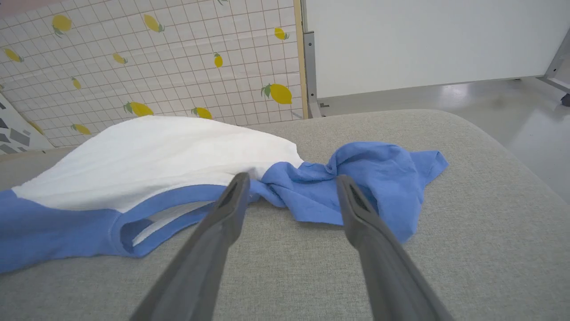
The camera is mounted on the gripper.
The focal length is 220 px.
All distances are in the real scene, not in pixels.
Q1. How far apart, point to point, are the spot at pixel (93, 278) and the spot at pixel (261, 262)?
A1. approx. 17.5 cm

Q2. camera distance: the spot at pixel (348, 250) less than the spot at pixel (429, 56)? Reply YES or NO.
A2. YES

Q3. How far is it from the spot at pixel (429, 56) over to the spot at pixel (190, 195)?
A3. approx. 112.0 cm

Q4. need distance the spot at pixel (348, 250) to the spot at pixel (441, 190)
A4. approx. 14.3 cm

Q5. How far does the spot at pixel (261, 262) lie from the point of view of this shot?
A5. approx. 20.7 cm

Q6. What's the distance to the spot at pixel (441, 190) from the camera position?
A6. approx. 25.5 cm

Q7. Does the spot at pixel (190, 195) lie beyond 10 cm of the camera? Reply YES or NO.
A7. YES

